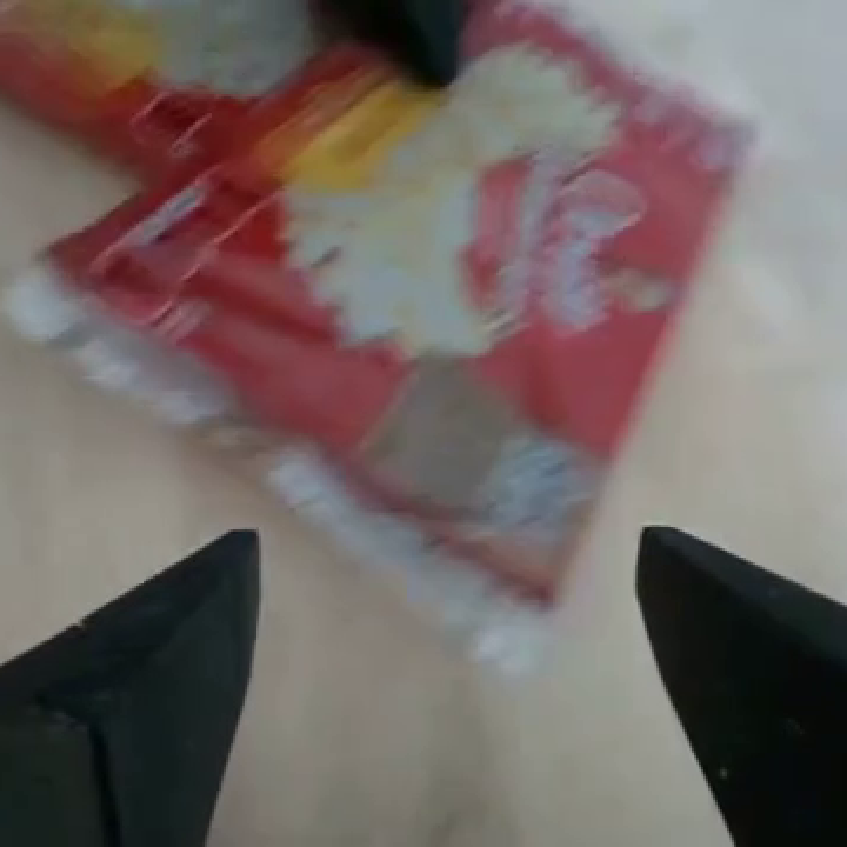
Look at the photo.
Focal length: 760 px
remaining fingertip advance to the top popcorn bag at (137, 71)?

Approx. 0.086 metres

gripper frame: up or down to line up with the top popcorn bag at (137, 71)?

Up

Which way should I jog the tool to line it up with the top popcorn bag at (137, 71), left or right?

Left

